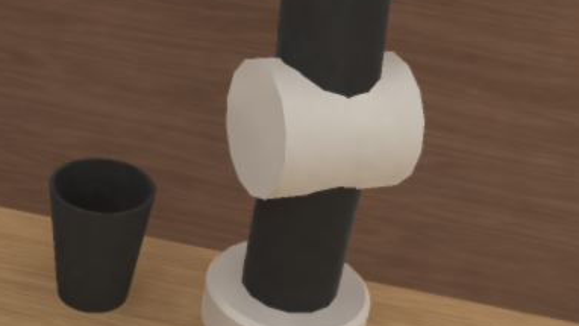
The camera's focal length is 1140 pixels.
- Determine the distance from pixel x=240, y=226 to the cup at x=97, y=238.
- 0.360 m
- need distance pixel x=334, y=56 to pixel x=150, y=129
- 0.402 m
- Compare the depth of pixel x=135, y=146 and pixel x=112, y=185. Which is farther?
- Pixel x=135, y=146
